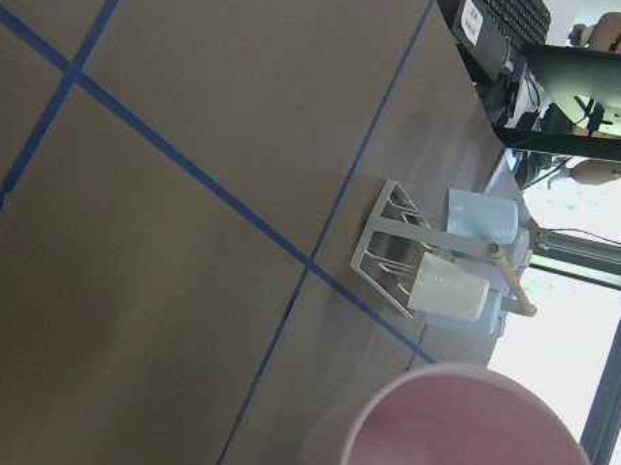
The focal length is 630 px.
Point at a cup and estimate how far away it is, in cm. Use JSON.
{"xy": [446, 289], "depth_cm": 76.1}
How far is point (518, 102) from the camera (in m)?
1.412
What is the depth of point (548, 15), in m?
1.419
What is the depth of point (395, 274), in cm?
93.5
